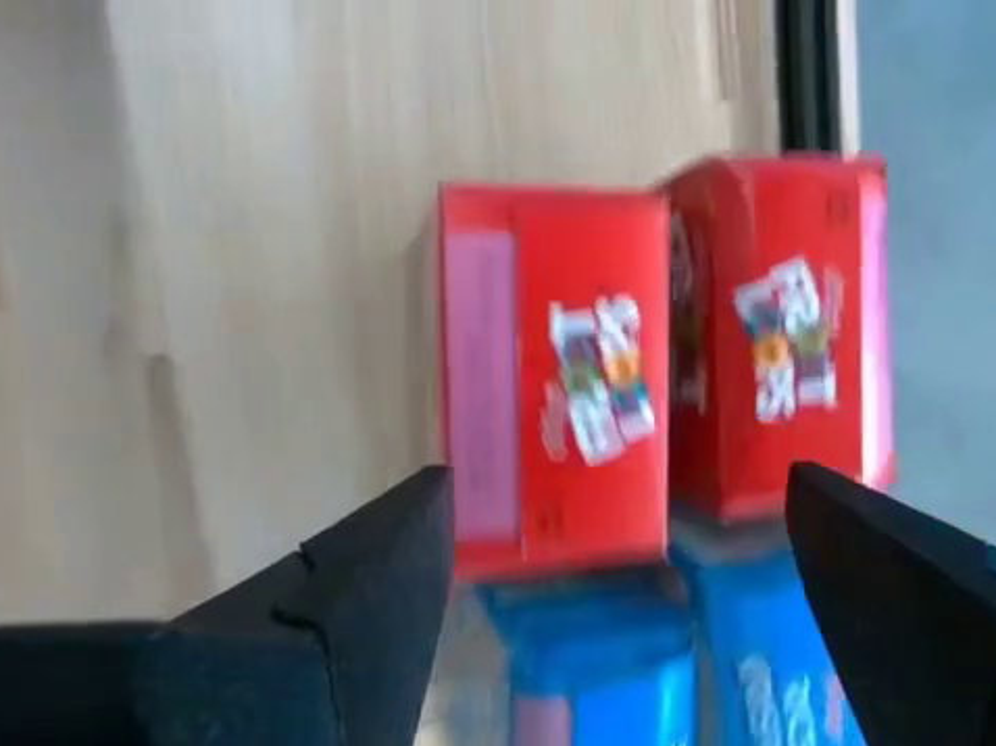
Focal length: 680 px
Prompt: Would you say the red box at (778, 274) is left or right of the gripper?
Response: Right.

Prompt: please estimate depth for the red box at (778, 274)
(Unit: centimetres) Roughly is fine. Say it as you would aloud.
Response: Thirteen centimetres.

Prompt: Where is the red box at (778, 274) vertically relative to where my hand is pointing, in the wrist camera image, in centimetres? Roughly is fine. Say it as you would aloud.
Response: Three centimetres up.

